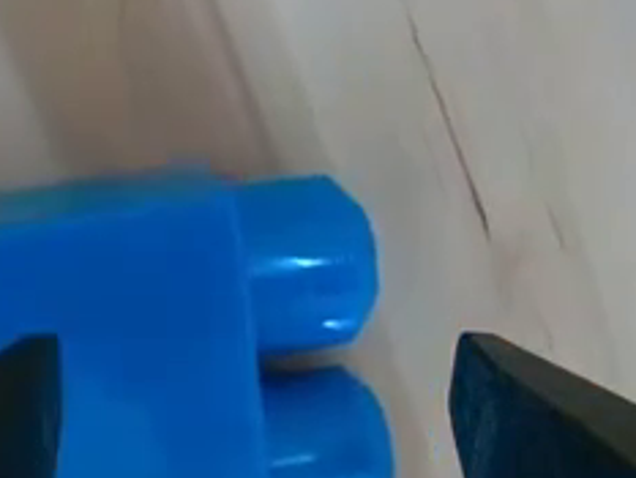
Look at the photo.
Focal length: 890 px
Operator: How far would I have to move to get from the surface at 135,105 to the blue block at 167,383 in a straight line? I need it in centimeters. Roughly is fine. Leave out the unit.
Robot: 5
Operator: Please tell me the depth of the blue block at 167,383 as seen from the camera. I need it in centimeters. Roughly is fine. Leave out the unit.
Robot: 12
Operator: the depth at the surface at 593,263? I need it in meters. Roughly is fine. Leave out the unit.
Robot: 0.17
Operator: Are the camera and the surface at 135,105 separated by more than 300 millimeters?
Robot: Nope.
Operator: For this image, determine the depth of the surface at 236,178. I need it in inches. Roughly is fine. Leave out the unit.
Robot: 6
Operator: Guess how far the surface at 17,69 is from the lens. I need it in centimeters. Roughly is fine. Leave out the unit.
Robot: 14
